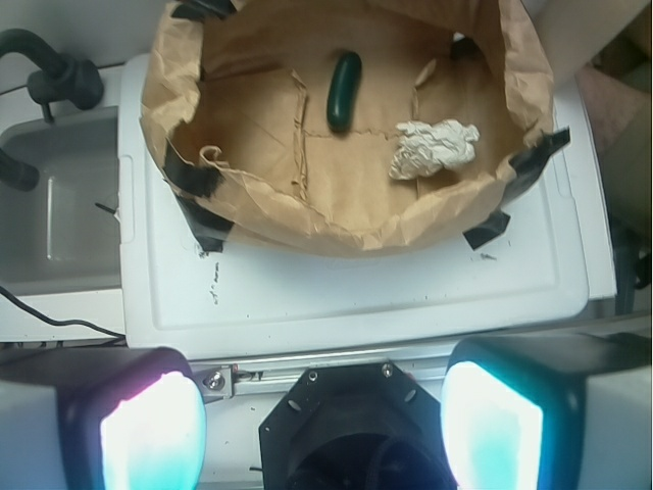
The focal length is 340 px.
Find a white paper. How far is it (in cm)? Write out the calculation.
Pixel: (435, 147)
Opposite edges: (396, 151), (473, 147)
Span in pixels = √((473 − 396)² + (151 − 147)²) = 77 px
True span ≈ 5.6 cm
Distance = focal length × true span / span in pixels = 340 × 5.6 / 77 = 24.7 cm
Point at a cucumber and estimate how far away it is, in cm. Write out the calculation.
Pixel: (345, 91)
Opposite edges: (335, 132), (351, 51)
Span in pixels = √((351 − 335)² + (132 − 51)²) = 83 px
True span ≈ 7.3 cm
Distance = focal length × true span / span in pixels = 340 × 7.3 / 83 = 29.9 cm
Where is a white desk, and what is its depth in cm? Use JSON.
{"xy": [357, 285], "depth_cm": 28.1}
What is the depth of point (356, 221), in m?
0.292
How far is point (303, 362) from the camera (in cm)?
27.5
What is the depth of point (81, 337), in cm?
29.2
